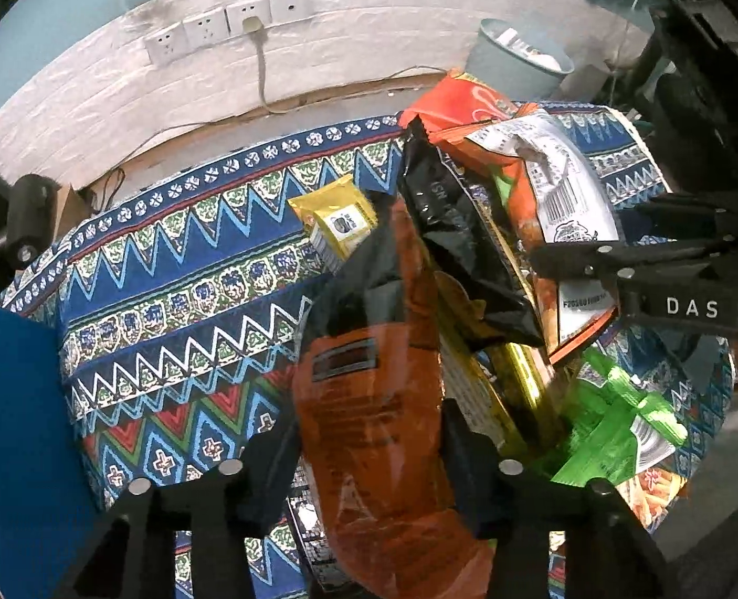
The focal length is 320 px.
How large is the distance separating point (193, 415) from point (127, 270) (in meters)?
0.105

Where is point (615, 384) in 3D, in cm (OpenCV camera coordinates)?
(12.0, 3.9, 11.9)

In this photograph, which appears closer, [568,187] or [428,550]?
[428,550]

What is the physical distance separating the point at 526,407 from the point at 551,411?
1.5 centimetres

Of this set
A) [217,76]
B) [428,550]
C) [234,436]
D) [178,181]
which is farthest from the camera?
[217,76]

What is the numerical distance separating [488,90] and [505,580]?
277 millimetres

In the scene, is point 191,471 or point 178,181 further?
point 178,181

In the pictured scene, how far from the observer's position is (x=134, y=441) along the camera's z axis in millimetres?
138

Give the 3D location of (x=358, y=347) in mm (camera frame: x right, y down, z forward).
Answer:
(-3, 14, 93)

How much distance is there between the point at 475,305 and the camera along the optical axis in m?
0.121

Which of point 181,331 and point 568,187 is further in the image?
point 181,331

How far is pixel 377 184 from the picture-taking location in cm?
20.9

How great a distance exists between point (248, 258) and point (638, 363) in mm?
313

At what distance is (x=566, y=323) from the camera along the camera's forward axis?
5.58 inches

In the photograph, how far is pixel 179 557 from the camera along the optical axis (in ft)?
0.385

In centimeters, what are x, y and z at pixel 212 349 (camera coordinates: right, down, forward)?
(-9.0, 2.7, 16.9)

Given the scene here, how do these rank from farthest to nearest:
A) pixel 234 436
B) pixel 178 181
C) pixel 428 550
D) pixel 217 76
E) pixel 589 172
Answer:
pixel 217 76, pixel 178 181, pixel 234 436, pixel 589 172, pixel 428 550

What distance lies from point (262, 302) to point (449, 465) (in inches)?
5.49

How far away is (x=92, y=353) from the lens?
0.475 feet

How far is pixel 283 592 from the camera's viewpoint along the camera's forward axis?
12.5 centimetres

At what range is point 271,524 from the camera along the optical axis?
0.062 meters

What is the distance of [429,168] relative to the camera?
0.413ft

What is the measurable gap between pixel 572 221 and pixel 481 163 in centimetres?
6.4
